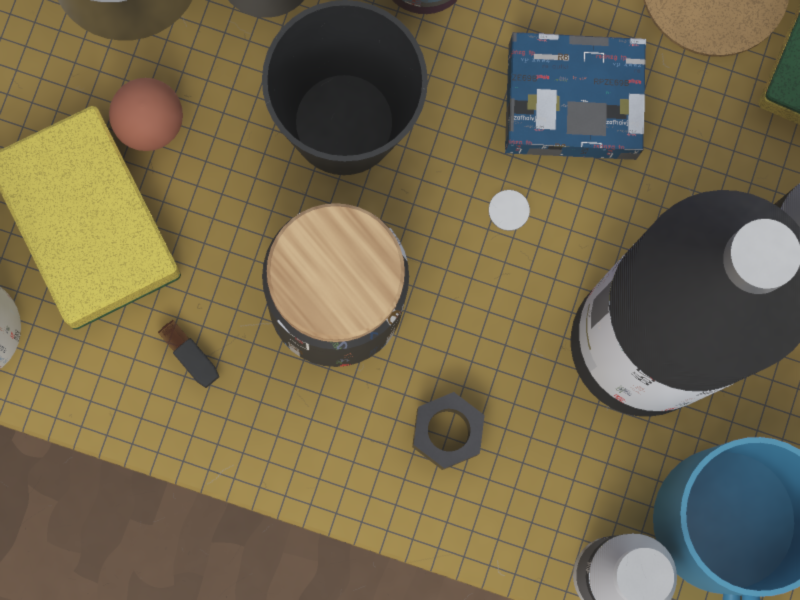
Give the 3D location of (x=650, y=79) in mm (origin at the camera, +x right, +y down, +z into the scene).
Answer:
(152, -134, 1111)

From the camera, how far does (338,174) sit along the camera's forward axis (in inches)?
43.01

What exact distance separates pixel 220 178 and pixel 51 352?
0.143 metres

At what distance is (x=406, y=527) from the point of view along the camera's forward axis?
1.067m

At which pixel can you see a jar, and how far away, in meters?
(335, 284), 0.972 meters

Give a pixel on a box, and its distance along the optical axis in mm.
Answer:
(575,96), 1079 mm

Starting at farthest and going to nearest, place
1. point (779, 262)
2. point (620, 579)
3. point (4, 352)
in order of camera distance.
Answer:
point (4, 352)
point (620, 579)
point (779, 262)

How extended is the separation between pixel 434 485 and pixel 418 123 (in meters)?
0.217

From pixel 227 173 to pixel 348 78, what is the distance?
92 mm

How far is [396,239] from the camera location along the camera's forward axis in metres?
0.996

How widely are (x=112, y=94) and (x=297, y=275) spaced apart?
0.671 feet

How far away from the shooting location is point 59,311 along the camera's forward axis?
1.078 m

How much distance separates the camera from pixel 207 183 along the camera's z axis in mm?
1092

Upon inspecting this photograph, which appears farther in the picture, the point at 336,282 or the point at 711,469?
the point at 711,469

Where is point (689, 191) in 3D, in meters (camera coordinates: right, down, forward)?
(0.174, -0.065, 1.101)

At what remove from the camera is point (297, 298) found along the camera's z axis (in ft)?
3.182

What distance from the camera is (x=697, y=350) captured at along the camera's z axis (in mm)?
840

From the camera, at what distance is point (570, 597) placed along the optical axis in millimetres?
1064

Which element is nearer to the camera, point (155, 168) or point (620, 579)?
point (620, 579)
